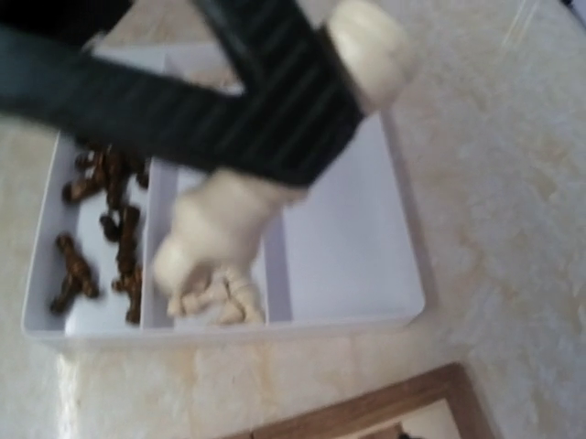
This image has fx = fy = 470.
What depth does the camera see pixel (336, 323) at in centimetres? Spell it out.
twenty-nine centimetres
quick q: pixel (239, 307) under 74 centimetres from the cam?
yes
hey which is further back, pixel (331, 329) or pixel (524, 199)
pixel (524, 199)
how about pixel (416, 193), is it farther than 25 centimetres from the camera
yes
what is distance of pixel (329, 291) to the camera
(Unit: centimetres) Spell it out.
thirty-three centimetres
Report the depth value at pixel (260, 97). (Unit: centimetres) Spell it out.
six centimetres
